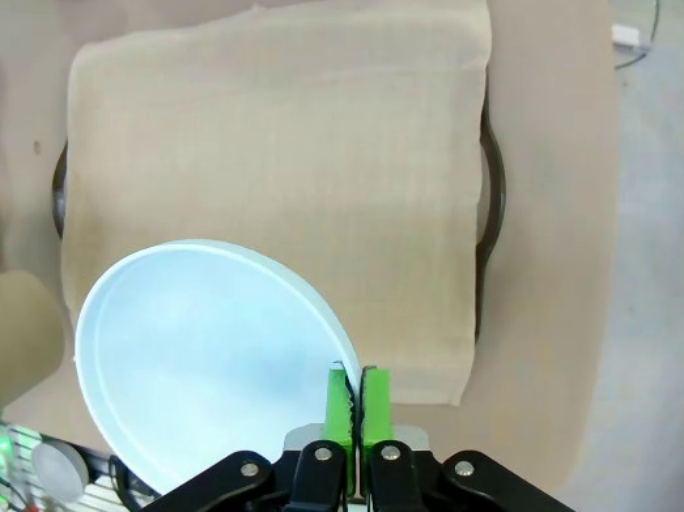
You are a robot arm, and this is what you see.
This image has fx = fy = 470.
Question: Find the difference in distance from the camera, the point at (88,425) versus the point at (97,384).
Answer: 12.2 inches.

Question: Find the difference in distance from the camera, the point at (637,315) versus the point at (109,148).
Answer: 32.1 inches.

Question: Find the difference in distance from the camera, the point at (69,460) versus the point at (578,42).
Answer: 9.7 inches.

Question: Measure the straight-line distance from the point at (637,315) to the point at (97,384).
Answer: 57.5 inches.

